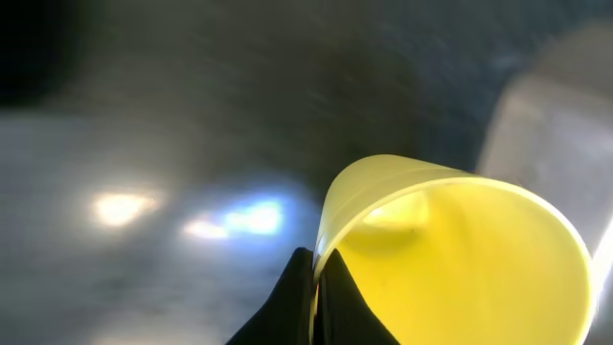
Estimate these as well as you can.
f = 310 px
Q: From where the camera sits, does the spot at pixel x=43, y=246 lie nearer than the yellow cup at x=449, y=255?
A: no
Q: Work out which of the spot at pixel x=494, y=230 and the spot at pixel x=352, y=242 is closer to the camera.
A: the spot at pixel x=494, y=230
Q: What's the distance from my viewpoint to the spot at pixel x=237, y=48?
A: approx. 15.2 centimetres
